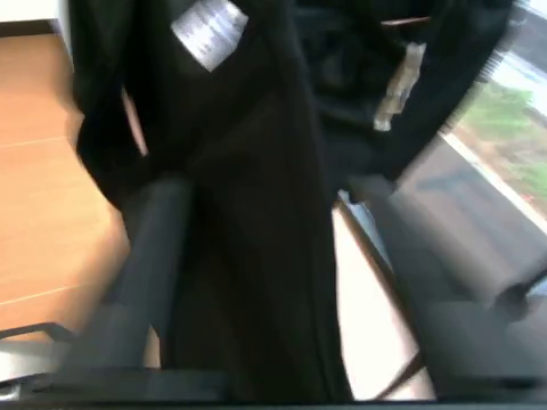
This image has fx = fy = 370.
**Question:** Pixel (x=56, y=317) or pixel (x=65, y=160), which one's closer?
**Answer:** pixel (x=56, y=317)

**Question:** If you measured straight from pixel (x=56, y=317) to pixel (x=398, y=129) with a ruler, what would you get? Answer in feet.
**Answer:** 3.6

**Question:** What distance separates pixel (x=16, y=134) from the camera? Answer in feet.
**Answer:** 5.2

**Question:** Please report the distance between the lens and pixel (x=26, y=242). Answer in feet.
**Answer:** 4.1

**Question:** Looking at this photo, is pixel (x=25, y=255) or pixel (x=398, y=129) farther from where the picture was taken?
**Answer:** pixel (x=25, y=255)

**Question:** Can you tell if pixel (x=47, y=283) is more than 7 feet away from the camera?
**Answer:** No

